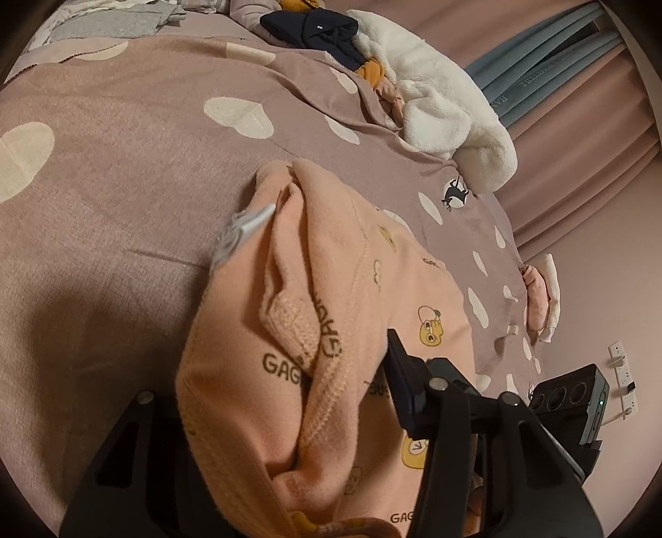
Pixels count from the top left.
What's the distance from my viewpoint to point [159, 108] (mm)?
approximately 110 millimeters
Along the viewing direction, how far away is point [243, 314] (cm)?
approximately 7 centimeters
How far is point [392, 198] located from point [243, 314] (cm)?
approximately 26 centimeters
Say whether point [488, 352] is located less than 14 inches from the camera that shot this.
yes
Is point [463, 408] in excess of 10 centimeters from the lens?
no
